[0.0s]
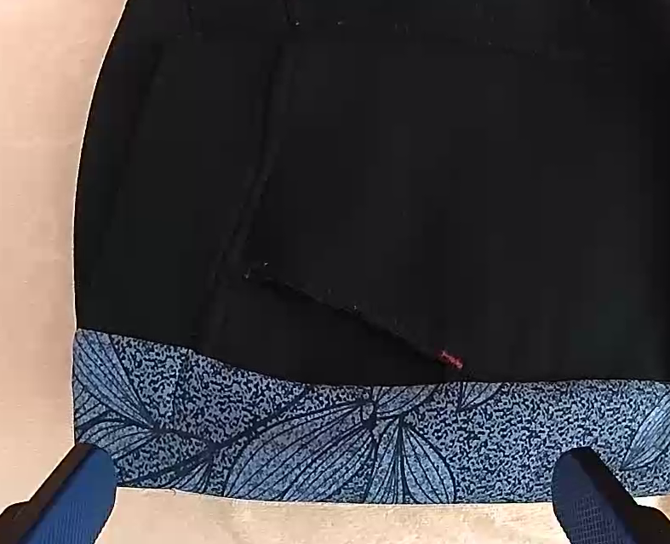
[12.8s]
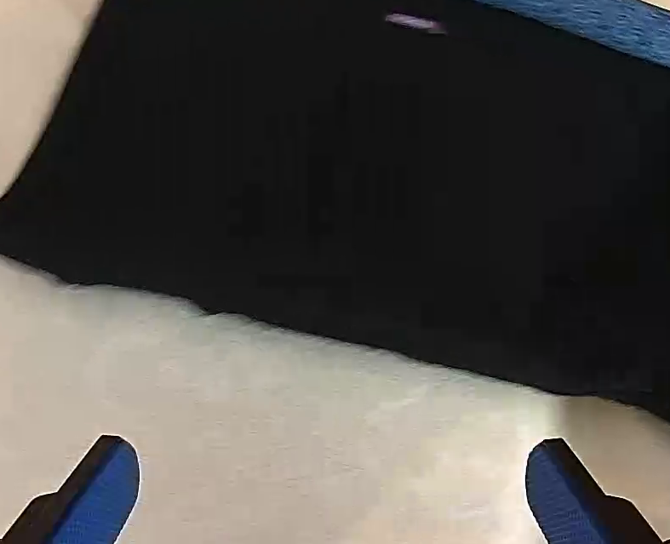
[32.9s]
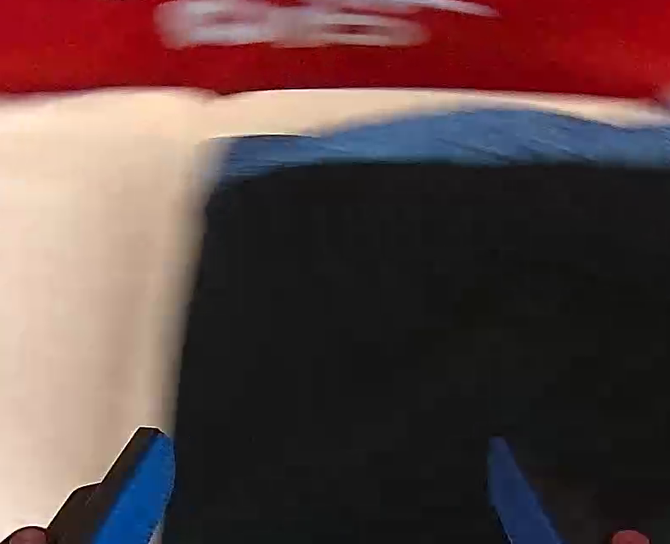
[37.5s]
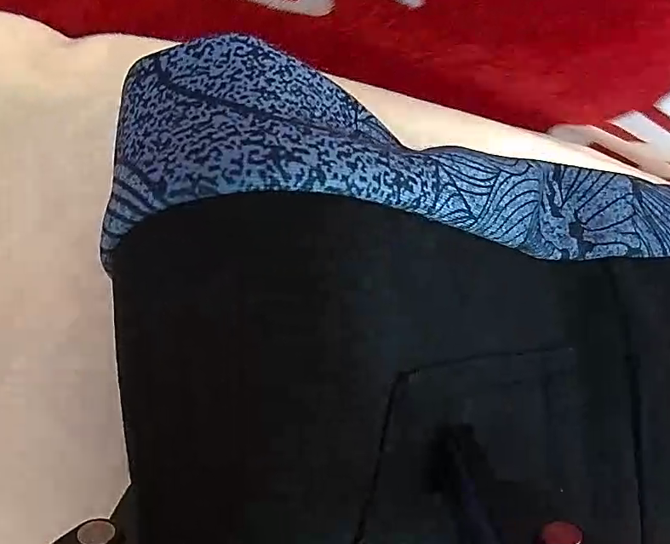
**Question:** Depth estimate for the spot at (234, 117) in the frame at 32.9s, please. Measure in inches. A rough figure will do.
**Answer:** 12in

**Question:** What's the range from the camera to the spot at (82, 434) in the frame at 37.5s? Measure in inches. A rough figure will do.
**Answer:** 7in

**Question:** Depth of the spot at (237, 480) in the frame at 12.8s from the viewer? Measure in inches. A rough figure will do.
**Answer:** 7in

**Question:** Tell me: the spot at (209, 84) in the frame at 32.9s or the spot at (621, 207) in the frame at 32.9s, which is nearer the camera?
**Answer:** the spot at (621, 207) in the frame at 32.9s

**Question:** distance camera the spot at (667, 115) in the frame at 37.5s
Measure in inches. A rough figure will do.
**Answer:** 12in

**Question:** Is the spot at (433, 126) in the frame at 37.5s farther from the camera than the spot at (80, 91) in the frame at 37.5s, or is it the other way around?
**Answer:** the spot at (433, 126) in the frame at 37.5s

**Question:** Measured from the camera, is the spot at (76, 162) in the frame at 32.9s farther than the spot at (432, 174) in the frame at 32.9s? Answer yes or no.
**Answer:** yes

